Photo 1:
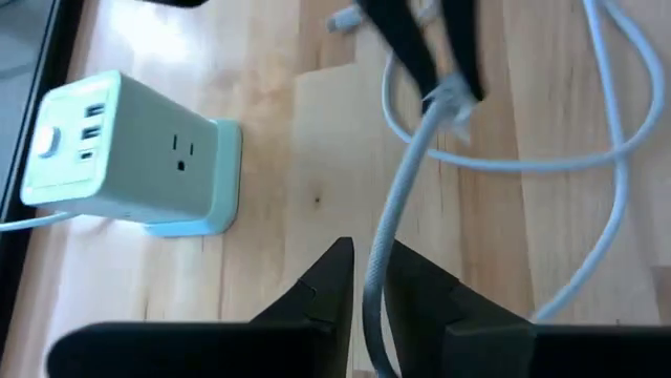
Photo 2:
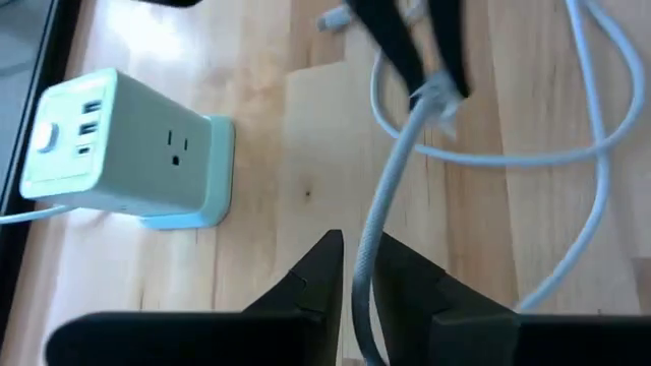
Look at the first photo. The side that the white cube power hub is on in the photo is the left.
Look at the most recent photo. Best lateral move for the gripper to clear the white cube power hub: right.
